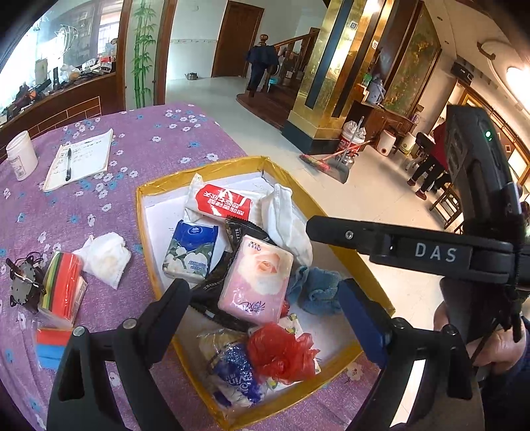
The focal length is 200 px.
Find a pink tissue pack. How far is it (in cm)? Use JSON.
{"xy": [258, 275], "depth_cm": 18.3}
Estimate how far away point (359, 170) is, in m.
2.206
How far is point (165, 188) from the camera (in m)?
0.277
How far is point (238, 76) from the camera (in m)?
4.030
